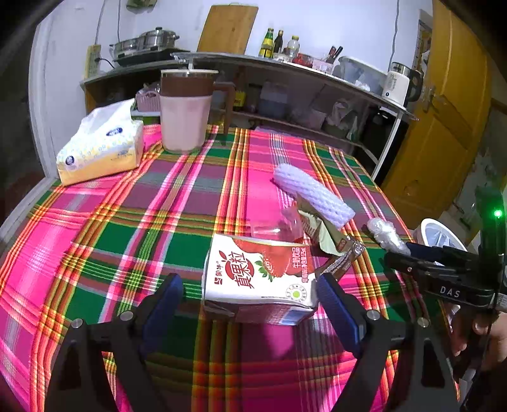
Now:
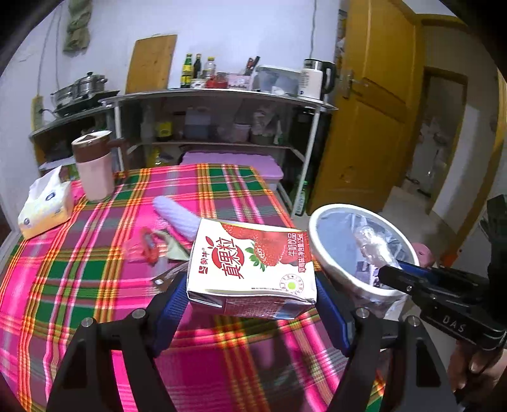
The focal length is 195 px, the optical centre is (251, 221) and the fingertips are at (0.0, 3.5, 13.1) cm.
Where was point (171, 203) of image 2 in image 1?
[307, 177]
